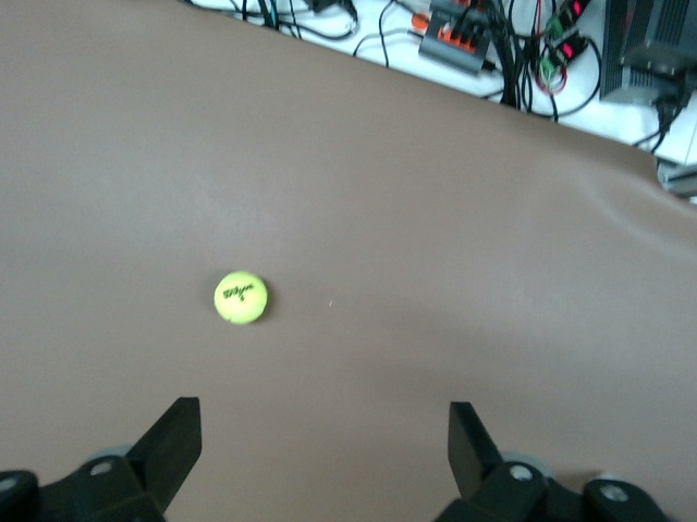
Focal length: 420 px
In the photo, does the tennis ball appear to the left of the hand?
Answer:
Yes
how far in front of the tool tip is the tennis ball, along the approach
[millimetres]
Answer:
Approximately 380 mm.
